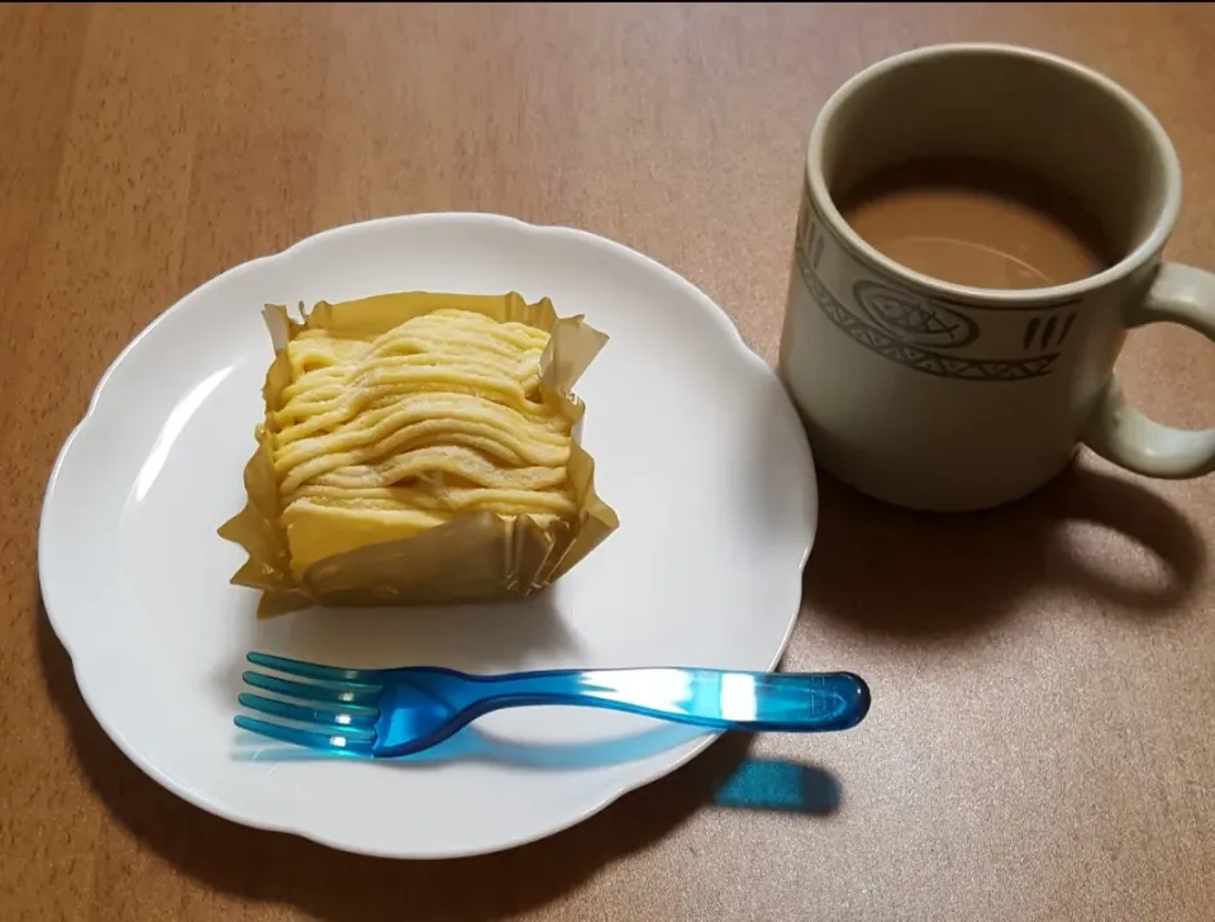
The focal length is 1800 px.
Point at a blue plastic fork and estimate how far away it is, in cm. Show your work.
Pixel: (463, 698)
Opposite edges: (241, 703), (868, 698)
Apparent span = √((868 - 241)² + (703 - 698)²) = 627 px
Actual span ≈ 14.5 cm
Depth = focal length · actual span / apparent span = 1800 · 14.5 / 627 = 41.6 cm
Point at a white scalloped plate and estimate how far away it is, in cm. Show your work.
Pixel: (603, 613)
Opposite edges: (52, 607), (811, 480)
Apparent span = √((811 - 52)² + (607 - 480)²) = 770 px
Actual span ≈ 19.1 cm
Depth = focal length · actual span / apparent span = 1800 · 19.1 / 770 = 44.6 cm
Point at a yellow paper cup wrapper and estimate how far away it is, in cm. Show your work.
Pixel: (451, 542)
Opposite edges: (234, 580), (606, 341)
Apparent span = √((606 - 234)² + (580 - 341)²) = 442 px
Actual span ≈ 10.5 cm
Depth = focal length · actual span / apparent span = 1800 · 10.5 / 442 = 42.8 cm
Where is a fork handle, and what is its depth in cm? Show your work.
Pixel: (689, 695)
Opposite edges: (465, 688), (867, 703)
Apparent span = √((867 - 465)² + (703 - 688)²) = 402 px
Actual span ≈ 9.3 cm
Depth = focal length · actual span / apparent span = 1800 · 9.3 / 402 = 41.6 cm
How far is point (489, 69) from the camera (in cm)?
57.9
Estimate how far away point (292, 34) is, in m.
0.585
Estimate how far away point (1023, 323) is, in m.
0.396
